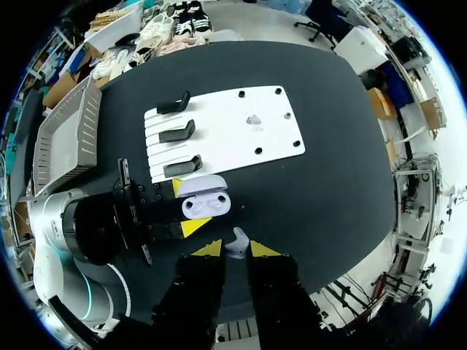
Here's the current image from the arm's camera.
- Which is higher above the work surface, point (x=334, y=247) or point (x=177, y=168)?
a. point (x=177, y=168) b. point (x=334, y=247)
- a
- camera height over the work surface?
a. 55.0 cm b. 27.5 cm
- b
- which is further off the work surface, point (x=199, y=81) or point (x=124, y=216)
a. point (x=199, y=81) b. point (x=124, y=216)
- b
